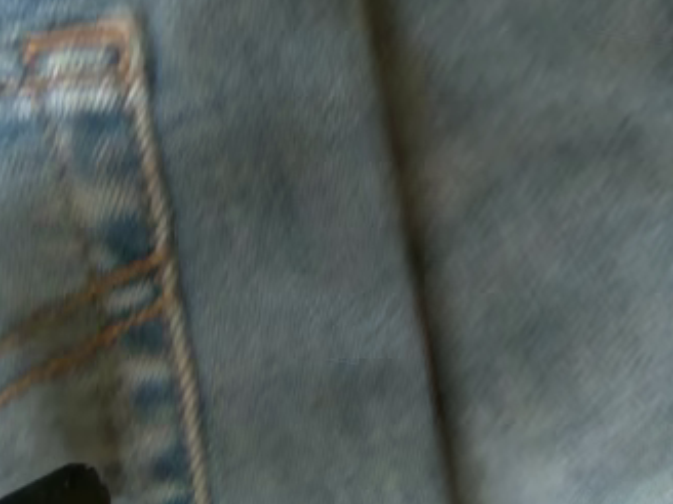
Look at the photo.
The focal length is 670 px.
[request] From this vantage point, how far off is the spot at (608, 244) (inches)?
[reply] 3.9 in
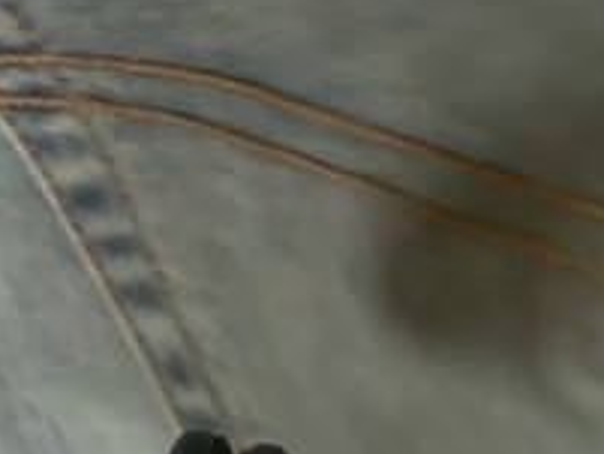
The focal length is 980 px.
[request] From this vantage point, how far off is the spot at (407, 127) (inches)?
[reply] 5.2 in
